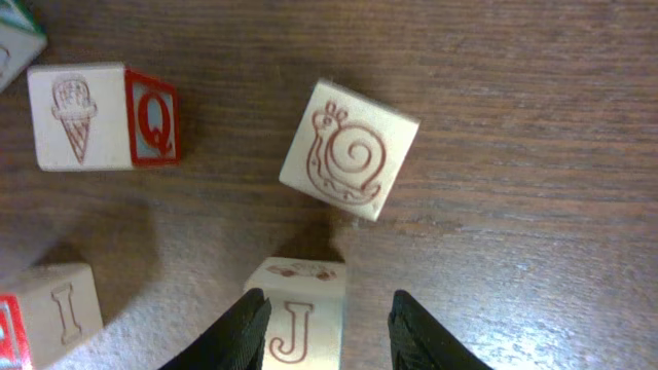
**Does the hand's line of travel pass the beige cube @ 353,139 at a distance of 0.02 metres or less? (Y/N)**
N.

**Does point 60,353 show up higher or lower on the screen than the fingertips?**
Lower.

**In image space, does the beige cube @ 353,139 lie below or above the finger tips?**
Above.

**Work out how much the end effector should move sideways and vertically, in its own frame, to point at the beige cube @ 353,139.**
Right 0.007 metres / up 0.044 metres.

